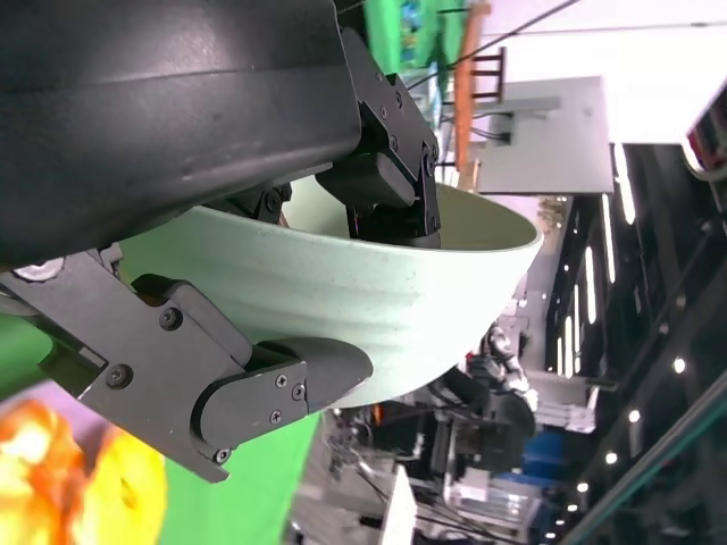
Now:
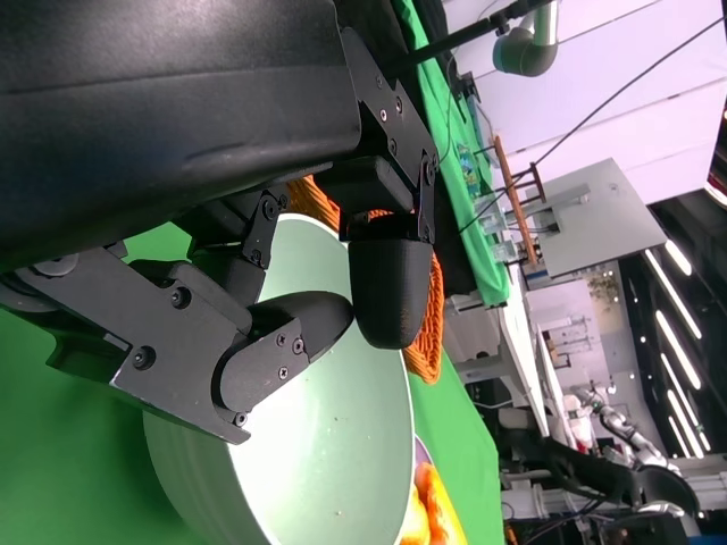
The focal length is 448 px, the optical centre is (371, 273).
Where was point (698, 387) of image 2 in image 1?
[592, 321]
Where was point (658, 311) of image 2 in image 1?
[589, 247]
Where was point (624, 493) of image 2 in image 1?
[477, 409]
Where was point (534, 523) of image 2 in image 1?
[399, 407]
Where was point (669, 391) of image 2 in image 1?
[568, 317]
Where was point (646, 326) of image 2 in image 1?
[574, 257]
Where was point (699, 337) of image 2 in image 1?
[612, 281]
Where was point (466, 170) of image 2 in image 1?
[408, 26]
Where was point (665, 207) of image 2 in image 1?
[640, 149]
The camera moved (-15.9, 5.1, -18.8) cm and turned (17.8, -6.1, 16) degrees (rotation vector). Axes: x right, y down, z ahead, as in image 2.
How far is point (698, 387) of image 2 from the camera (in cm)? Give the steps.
In image 1: (592, 321)
Lens distortion: small
Without the rotation = (592, 321) rotated by (-17.8, 6.1, -16) degrees = (698, 396)
Parallax in y = 396 - 387 = 9 px, too small to triangulate
Depth by eye: about 443.4 cm
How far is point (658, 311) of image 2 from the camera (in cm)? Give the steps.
In image 1: (589, 247)
Lens distortion: small
Without the rotation = (589, 247) rotated by (-17.8, 6.1, -16) degrees = (656, 318)
Parallax in y = 318 - 311 = 7 px, too small to triangulate
Depth by eye: about 468.7 cm
